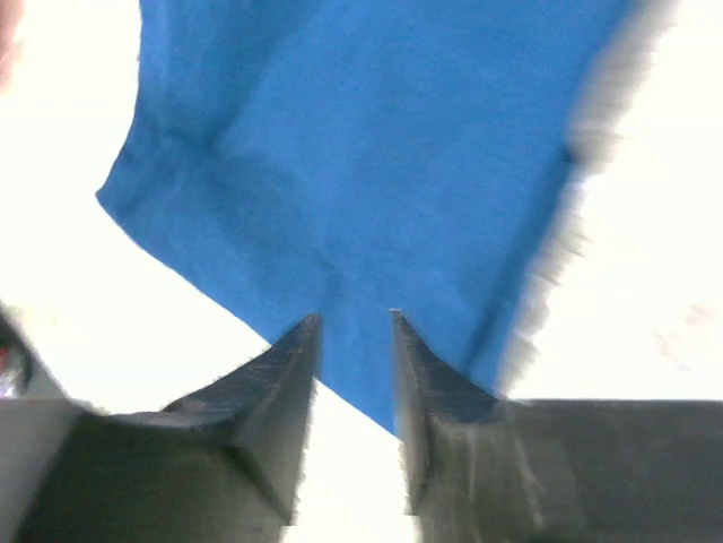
1. Tell me the distance from the viewpoint to pixel 567,341. [metres] No need to be exact.
0.19
2. Which of these two is further from the camera: pixel 64,39, pixel 654,243?
pixel 64,39
3. As seen in the photo, which lies farther from the camera: pixel 383,361 or pixel 127,287?
pixel 127,287
4. Check whether pixel 70,203 lies at a greater depth than pixel 106,161. Write 1 for yes and 0 for no.
1
